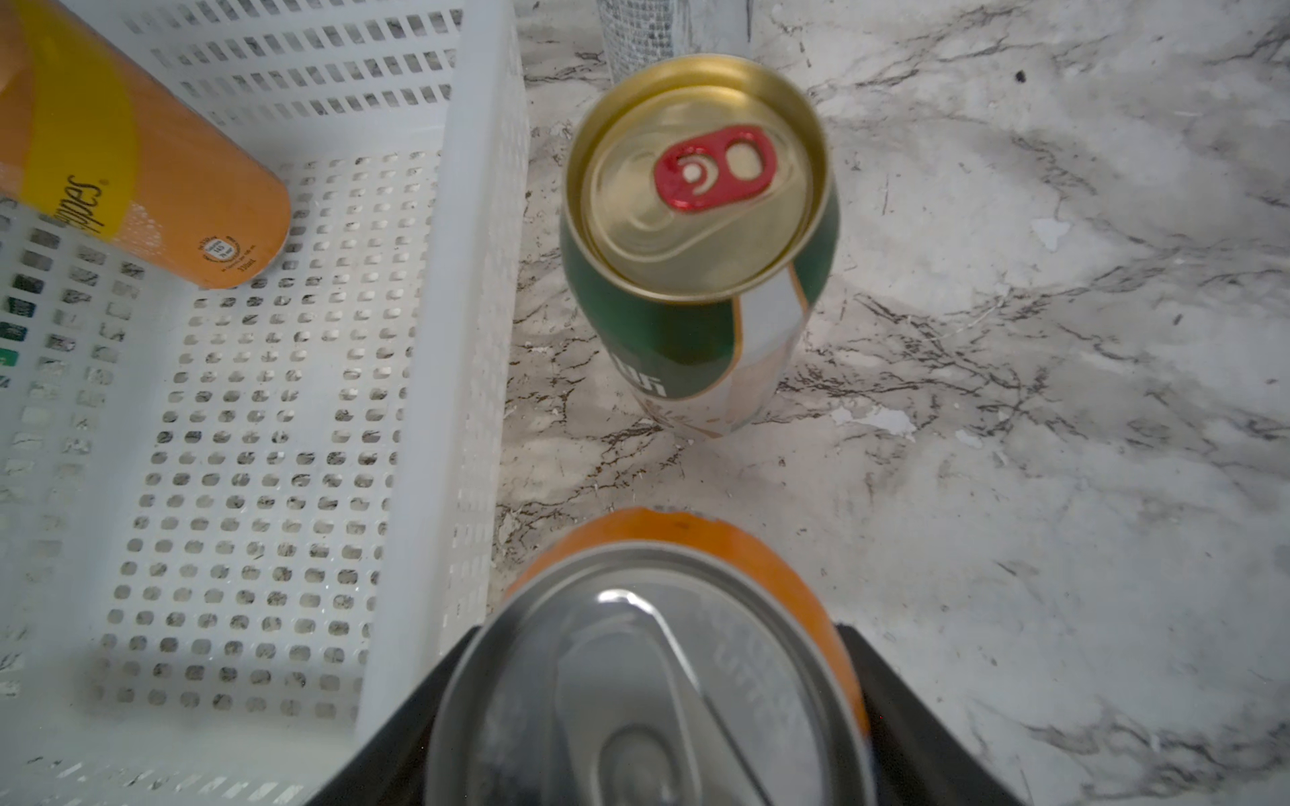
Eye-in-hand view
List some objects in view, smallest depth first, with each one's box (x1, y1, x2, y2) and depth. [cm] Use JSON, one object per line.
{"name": "green beer can", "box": [560, 55, 839, 437], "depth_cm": 8.9}
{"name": "white plastic basket", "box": [0, 0, 528, 806], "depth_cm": 20.8}

